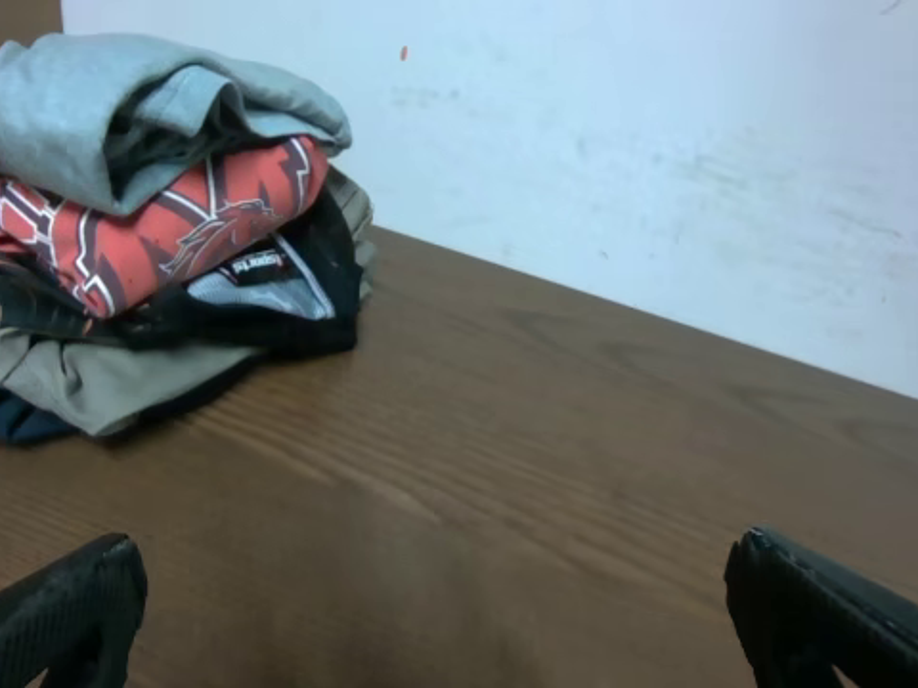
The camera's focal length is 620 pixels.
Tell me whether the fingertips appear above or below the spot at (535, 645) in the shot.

above

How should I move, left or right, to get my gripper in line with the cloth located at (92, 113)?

left

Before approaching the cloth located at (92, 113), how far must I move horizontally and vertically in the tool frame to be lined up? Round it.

14 cm left, 5 cm up

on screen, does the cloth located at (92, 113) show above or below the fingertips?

above

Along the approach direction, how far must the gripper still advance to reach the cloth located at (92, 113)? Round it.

20 cm

